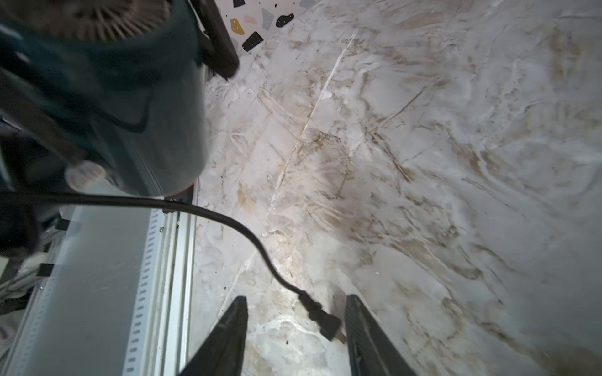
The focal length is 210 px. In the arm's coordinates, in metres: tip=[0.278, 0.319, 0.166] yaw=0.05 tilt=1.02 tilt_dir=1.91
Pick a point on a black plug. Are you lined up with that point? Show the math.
Black plug: at (329, 323)
Going straight down, the gripper lands at: (358, 309)
Offset right in the picture ~ -0.031 m
Offset up in the picture ~ -0.012 m
Picture right, in the arm's axes = (cos(yaw), sin(yaw)) = (cos(0.05), sin(0.05)) = (0.999, 0.050)
Picture up, in the arm's axes = (-sin(yaw), cos(yaw)) = (-0.050, 0.999)
Move = offset right * picture right + offset up * picture up = -0.031 * (0.999, 0.050) + (-0.012) * (-0.050, 0.999) = (-0.030, -0.014) m
Goal = tip + move = (0.278, 0.319) + (-0.030, -0.014) = (0.248, 0.305) m
Distance to move = sqrt((-0.030)**2 + (-0.014)**2) = 0.033 m
Lined up (within 0.02 m)? 0.033 >= 0.02, so no
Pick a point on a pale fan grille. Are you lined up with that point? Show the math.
Pale fan grille: at (84, 20)
Going straight down, the gripper lands at: (358, 309)
Offset right in the picture ~ -0.034 m
Offset up in the picture ~ 0.076 m
Picture right, in the arm's axes = (cos(yaw), sin(yaw)) = (cos(0.05), sin(0.05)) = (0.999, 0.050)
Picture up, in the arm's axes = (-sin(yaw), cos(yaw)) = (-0.050, 0.999)
Move = offset right * picture right + offset up * picture up = -0.034 * (0.999, 0.050) + 0.076 * (-0.050, 0.999) = (-0.038, 0.074) m
Goal = tip + move = (0.278, 0.319) + (-0.038, 0.074) = (0.240, 0.393) m
Distance to move = sqrt((-0.038)**2 + 0.074**2) = 0.083 m
Lined up (within 0.02 m)? 0.083 >= 0.02, so no
